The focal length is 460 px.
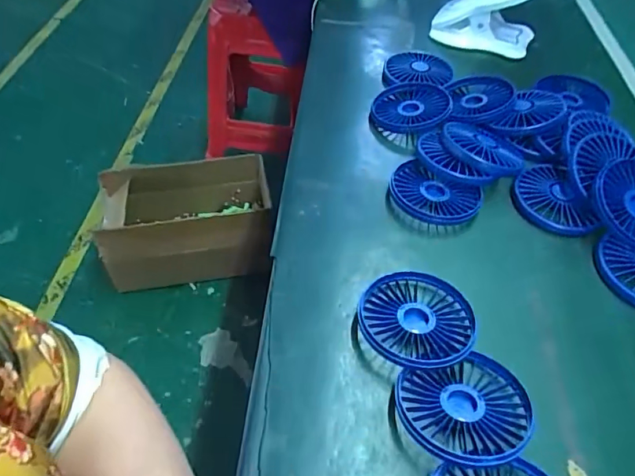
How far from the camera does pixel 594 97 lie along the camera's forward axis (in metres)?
0.563

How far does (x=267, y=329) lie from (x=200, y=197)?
902 mm

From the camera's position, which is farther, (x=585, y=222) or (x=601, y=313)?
(x=585, y=222)

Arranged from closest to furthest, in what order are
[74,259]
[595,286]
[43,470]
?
[43,470] < [595,286] < [74,259]

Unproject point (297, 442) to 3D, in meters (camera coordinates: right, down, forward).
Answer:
(-0.013, 0.136, 0.305)

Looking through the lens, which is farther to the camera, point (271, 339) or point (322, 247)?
point (322, 247)

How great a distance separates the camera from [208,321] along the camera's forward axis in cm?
114.4

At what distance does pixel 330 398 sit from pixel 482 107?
0.383 meters

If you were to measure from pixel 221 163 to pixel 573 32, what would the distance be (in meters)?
0.784

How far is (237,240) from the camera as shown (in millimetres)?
1078

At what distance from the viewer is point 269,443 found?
1.003ft

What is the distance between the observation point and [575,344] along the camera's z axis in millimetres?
360

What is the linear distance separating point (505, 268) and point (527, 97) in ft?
0.808

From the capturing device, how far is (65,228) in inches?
52.58

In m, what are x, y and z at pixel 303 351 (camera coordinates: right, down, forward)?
(-0.011, 0.086, 0.348)

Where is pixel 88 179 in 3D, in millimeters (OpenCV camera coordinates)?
(-651, -166, 1305)

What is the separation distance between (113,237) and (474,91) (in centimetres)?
77.8

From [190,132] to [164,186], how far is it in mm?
440

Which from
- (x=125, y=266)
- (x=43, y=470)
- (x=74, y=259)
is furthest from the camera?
(x=74, y=259)

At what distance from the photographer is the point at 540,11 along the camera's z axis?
0.706m

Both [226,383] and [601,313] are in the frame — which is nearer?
[601,313]

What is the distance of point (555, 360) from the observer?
35.1 cm

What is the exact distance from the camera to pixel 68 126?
1.335m
